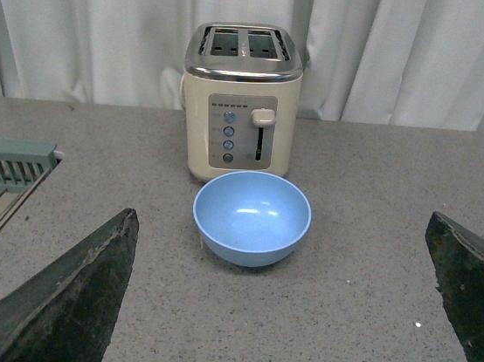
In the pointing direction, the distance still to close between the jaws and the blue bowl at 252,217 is 28.2 cm.
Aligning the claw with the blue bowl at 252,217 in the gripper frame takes 0.2 cm left and 22.9 cm down.
